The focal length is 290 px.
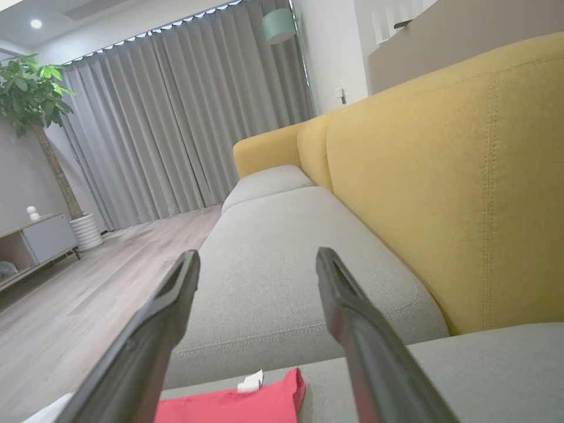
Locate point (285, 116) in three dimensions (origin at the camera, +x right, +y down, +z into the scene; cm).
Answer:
(2.7, -109.2, 343.4)

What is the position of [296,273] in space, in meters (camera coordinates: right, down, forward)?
(0.030, 0.128, 0.593)

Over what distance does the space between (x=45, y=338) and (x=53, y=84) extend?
2528mm

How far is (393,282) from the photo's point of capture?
20.76 inches

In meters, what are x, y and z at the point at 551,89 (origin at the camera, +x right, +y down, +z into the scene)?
(0.316, -0.143, 0.364)

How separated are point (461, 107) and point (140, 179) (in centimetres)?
370.1

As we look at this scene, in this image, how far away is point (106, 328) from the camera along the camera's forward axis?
49.32 inches

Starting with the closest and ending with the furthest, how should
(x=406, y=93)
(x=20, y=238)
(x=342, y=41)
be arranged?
1. (x=406, y=93)
2. (x=342, y=41)
3. (x=20, y=238)

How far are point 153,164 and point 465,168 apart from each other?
11.849 feet

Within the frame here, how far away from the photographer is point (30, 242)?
210.2 centimetres

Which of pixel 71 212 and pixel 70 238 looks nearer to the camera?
pixel 70 238

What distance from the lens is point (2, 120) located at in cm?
249.1

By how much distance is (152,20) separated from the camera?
3.10 metres

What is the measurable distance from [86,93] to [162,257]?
8.313 feet

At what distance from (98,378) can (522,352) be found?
0.41 metres

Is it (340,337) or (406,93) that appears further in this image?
(406,93)

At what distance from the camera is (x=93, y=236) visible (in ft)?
9.58

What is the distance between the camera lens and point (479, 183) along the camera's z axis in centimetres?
40.8

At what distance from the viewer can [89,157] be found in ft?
11.22

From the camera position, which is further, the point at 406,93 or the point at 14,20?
the point at 14,20

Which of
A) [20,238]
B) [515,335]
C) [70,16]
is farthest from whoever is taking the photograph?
[70,16]

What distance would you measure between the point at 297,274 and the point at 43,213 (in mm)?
3211

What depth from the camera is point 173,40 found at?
10.497ft
